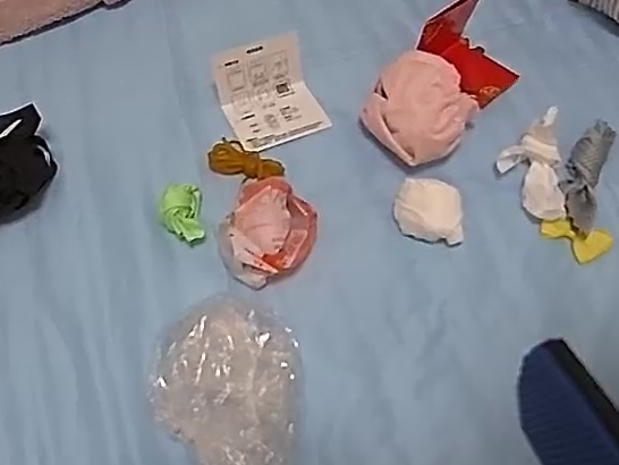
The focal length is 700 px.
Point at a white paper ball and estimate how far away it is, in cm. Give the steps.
Position in the image: (430, 210)
Edge pixels: (392, 212), (463, 212)
Size in pixels = 463 - 392 = 71 px
Physical size ≈ 5.9 cm
Distance from the camera = focal length × physical size / size in pixels = 700 × 5.9 / 71 = 58.2 cm
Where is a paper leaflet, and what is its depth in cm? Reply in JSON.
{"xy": [268, 92], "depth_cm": 68.5}
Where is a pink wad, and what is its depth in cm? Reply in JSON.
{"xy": [416, 106], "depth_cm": 58.5}
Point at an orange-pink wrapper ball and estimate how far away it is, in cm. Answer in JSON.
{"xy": [268, 230], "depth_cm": 52.8}
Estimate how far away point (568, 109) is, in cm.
64.3
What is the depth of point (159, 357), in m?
0.525
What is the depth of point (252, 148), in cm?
64.6
